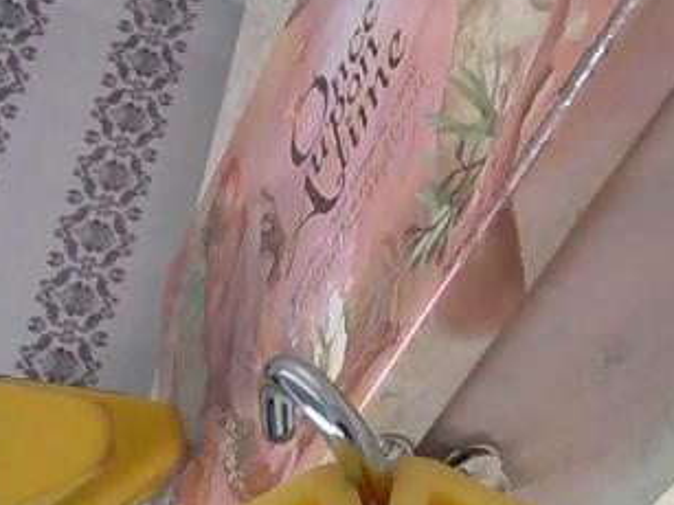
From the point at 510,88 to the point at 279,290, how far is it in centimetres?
10.8

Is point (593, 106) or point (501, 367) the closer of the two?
point (593, 106)

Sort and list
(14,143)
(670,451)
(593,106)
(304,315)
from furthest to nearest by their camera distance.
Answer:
(14,143), (304,315), (670,451), (593,106)

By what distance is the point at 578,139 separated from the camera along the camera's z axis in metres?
0.133

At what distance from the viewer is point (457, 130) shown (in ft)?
0.527

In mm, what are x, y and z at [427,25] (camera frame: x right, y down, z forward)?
(20, -50, 186)

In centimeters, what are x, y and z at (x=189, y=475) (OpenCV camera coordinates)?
(-4.3, 6.5, 26.3)

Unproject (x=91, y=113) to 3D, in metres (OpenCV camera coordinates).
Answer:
(-0.233, -0.133, 0.817)

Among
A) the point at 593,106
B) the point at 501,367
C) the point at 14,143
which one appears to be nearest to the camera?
the point at 593,106

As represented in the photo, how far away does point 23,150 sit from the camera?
0.788 m

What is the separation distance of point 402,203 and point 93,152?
2.254 ft

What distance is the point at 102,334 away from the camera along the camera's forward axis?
2.601 feet

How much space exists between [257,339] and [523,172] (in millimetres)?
123

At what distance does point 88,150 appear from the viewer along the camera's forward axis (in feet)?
2.661

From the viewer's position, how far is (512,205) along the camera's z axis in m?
0.140

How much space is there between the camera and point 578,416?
179 mm

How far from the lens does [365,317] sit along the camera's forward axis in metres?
0.177

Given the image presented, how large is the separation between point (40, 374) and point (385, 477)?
28.92 inches

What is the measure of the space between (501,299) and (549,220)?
18 mm

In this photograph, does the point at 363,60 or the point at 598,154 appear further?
the point at 363,60

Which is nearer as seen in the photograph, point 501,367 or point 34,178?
point 501,367

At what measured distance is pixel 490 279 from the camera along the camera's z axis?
0.149 metres

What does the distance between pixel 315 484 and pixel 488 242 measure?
6.8cm
